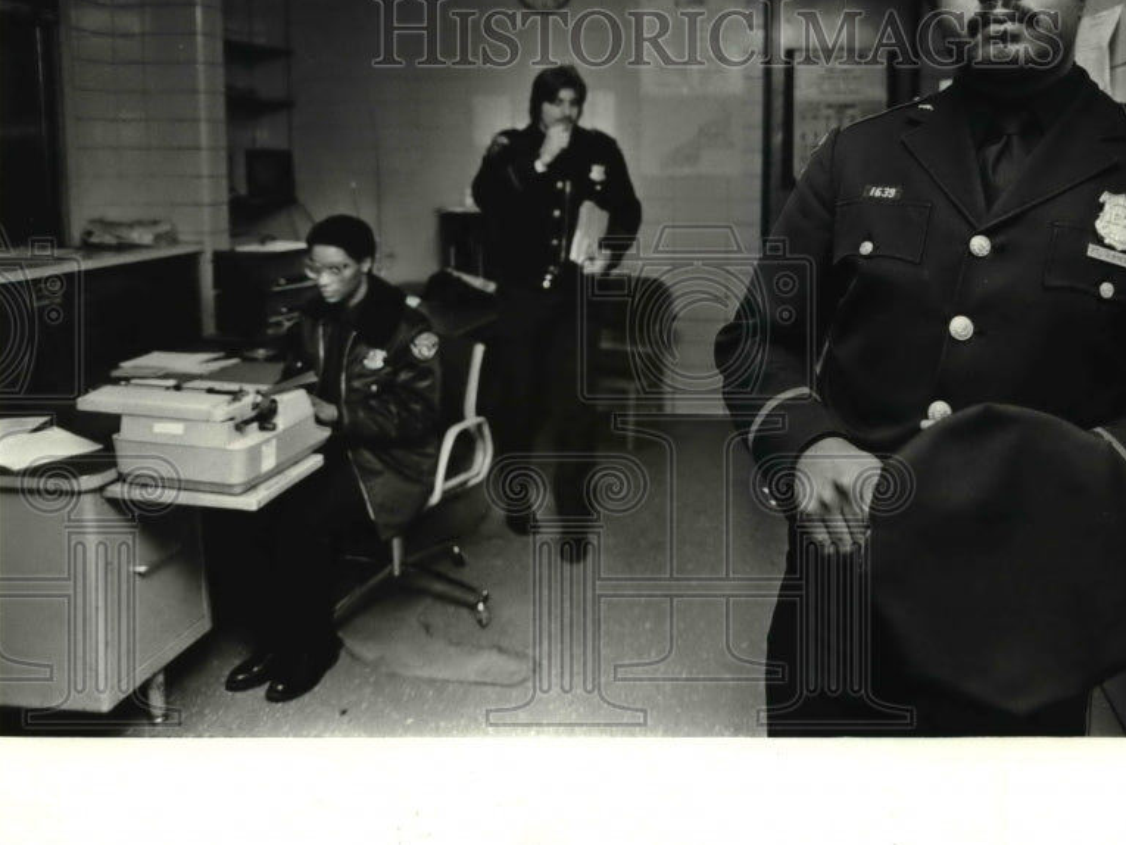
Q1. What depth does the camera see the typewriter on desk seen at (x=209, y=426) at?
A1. 10.5 feet.

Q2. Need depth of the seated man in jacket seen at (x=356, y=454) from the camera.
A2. 10.9 feet.

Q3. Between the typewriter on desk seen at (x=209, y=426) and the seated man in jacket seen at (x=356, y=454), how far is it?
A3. 1.1 feet.

